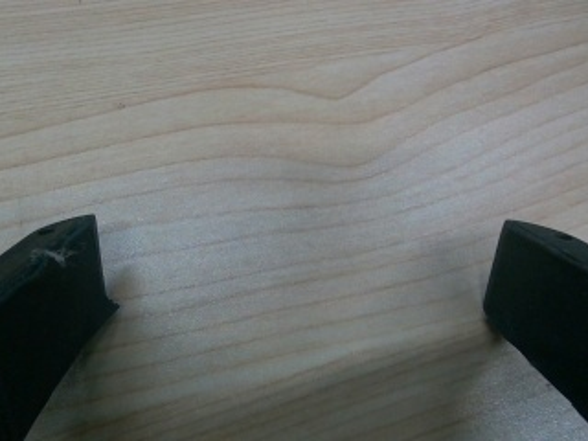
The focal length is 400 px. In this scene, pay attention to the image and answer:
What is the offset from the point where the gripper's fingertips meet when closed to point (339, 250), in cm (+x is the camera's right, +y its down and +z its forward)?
(1.2, 0.0, -0.9)

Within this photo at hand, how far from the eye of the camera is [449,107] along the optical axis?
0.128m

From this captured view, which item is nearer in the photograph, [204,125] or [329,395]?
[329,395]

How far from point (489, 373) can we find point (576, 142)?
0.250 ft

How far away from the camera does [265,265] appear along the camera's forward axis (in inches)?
4.00

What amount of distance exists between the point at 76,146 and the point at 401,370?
106mm

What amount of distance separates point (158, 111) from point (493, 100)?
0.342ft

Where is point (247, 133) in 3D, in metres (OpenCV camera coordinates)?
(-0.014, -0.026, 0.118)

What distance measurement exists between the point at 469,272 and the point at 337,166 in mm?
44

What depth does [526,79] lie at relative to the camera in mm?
135

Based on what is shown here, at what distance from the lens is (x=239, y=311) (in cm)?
9.6

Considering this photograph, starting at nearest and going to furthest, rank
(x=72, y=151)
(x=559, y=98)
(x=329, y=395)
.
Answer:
(x=329, y=395) → (x=72, y=151) → (x=559, y=98)

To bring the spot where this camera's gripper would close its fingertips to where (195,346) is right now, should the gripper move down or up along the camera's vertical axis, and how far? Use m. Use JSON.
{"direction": "down", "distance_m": 0.022}

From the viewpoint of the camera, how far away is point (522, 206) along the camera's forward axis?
0.377 ft

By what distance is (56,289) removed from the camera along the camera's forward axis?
0.065 metres

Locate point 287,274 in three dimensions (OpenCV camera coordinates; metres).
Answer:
(-0.002, 0.014, 0.101)

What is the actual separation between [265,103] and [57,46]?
7.4cm

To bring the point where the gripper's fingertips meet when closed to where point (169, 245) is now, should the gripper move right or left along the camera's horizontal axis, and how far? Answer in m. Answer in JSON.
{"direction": "left", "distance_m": 0.031}

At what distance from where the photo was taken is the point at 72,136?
11.3cm

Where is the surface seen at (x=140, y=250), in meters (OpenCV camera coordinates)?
(-0.040, 0.008, 0.100)

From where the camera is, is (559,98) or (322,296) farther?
(559,98)

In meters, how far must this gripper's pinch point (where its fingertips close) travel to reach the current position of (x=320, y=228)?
0.012

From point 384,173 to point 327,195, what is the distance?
0.018 m

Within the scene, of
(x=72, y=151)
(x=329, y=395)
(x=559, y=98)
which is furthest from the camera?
(x=559, y=98)

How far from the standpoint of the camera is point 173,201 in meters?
0.107

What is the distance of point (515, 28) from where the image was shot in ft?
0.476

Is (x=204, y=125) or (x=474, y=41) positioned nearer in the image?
(x=204, y=125)
